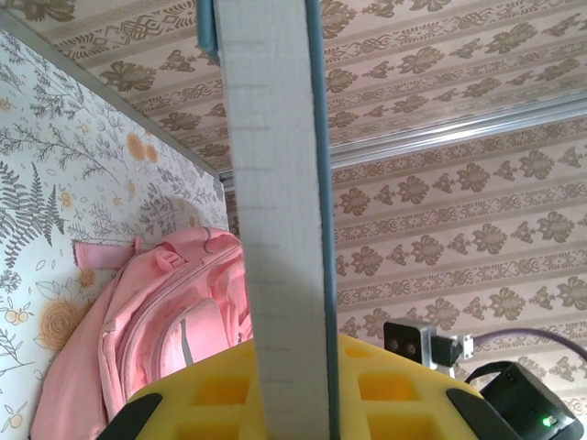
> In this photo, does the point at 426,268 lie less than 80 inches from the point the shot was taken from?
yes
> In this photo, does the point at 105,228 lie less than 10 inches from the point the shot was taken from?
no
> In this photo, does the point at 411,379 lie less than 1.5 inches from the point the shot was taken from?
no
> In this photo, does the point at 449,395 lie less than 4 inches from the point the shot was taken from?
yes
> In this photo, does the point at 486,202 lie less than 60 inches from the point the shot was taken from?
yes
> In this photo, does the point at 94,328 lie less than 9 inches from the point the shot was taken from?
no
